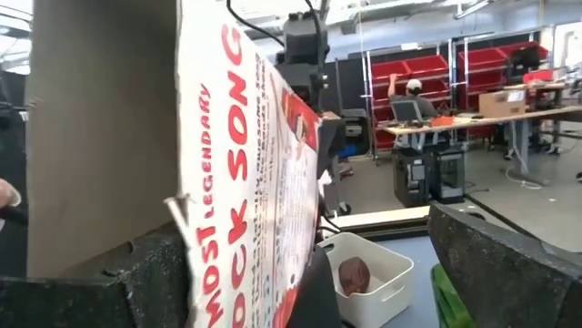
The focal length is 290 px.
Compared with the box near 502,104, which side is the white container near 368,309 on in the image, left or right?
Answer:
Left.
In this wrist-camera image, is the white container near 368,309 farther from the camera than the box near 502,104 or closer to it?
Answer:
Closer.
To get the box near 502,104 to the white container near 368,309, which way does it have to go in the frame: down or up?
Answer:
Down.
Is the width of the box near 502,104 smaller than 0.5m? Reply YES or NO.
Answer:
YES.
